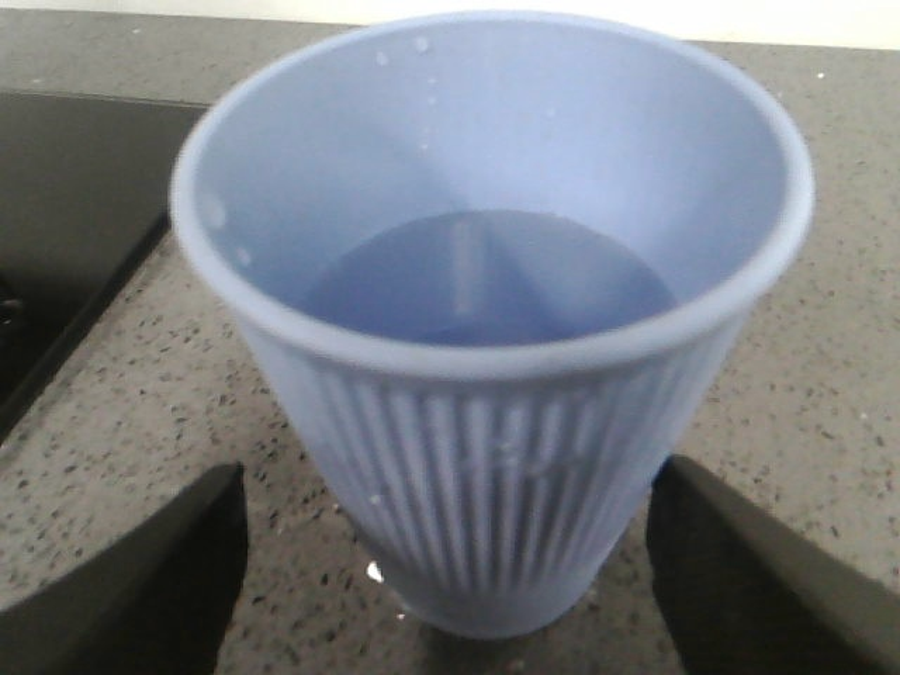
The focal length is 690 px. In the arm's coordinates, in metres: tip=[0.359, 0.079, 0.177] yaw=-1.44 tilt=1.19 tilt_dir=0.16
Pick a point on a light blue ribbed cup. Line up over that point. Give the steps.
Light blue ribbed cup: pixel (488, 470)
Spot straight below the gripper: (474, 611)
Gap right in the picture ≈ 0.006 m
Gap up in the picture ≈ -0.016 m (measured in the arm's xy plane; from this camera angle, the point appears above the landing spot)
Picture right, in the arm's axes = (cos(yaw), sin(yaw)) = (cos(-1.44), sin(-1.44)) = (0.130, -0.991)
Picture up, in the arm's axes = (-sin(yaw), cos(yaw)) = (0.991, 0.130)
Move = gap right × picture right + gap up × picture up = 0.006 × (0.130, -0.991) + (-0.016) × (0.991, 0.130) = (-0.015, -0.008) m
Target = tip + move = (0.359, 0.079) + (-0.015, -0.008) = (0.344, 0.071) m
Distance to move = √((-0.015)² + (-0.008)²) = 0.017 m
Lined up before the move (within 0.02 m)? 0.017 < 0.02, so yes
